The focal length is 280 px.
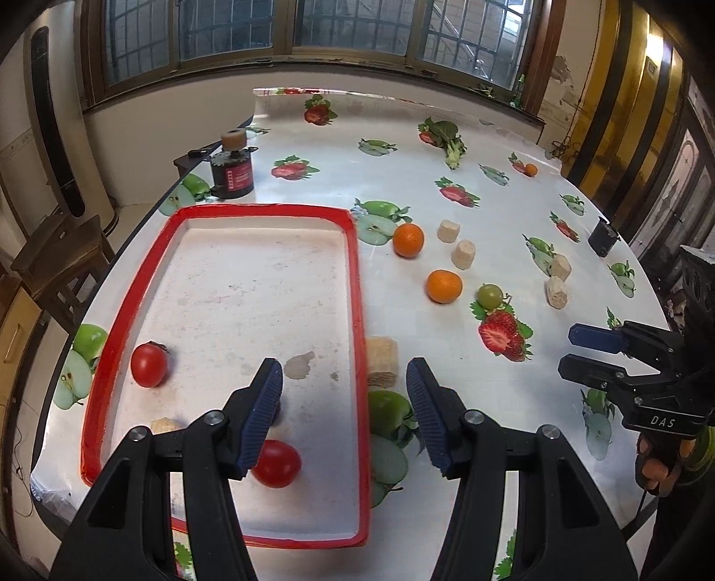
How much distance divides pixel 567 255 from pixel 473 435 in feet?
1.516

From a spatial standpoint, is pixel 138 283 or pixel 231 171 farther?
pixel 231 171

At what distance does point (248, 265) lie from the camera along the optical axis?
264mm

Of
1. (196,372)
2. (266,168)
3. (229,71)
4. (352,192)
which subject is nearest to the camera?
(196,372)

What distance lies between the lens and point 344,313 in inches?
9.51

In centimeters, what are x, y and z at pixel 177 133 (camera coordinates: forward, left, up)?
(118.8, 96.6, 92.9)

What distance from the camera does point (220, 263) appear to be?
26.1 cm

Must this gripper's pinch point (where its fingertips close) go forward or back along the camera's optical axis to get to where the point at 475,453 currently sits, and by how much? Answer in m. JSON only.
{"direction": "back", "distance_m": 0.070}

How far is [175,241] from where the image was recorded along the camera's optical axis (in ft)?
0.885

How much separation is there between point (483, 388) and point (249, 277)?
0.238 metres

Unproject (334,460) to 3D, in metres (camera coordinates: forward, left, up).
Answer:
(0.164, 0.006, -0.115)

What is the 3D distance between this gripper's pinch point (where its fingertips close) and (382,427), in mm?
88

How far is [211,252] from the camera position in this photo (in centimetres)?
27.0

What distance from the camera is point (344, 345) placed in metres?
0.222

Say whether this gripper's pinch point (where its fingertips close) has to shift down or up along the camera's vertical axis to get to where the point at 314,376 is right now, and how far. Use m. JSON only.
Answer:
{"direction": "down", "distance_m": 0.029}

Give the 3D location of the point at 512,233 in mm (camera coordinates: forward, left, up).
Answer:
(361, -261, 91)

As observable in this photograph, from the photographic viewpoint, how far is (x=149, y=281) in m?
0.222

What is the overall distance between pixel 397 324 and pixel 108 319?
0.923 feet

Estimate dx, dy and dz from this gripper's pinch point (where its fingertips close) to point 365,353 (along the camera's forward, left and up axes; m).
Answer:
(0.061, -0.016, -0.008)

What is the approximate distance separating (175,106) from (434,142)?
1.423 metres

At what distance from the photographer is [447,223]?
1.015 feet

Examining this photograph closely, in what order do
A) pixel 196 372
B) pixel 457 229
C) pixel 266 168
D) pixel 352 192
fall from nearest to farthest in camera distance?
pixel 196 372 → pixel 457 229 → pixel 352 192 → pixel 266 168

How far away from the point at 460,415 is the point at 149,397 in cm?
21.7

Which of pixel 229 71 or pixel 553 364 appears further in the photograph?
pixel 229 71

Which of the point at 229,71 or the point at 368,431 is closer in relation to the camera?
the point at 368,431

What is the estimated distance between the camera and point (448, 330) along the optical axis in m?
0.243

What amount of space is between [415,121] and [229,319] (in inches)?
23.96
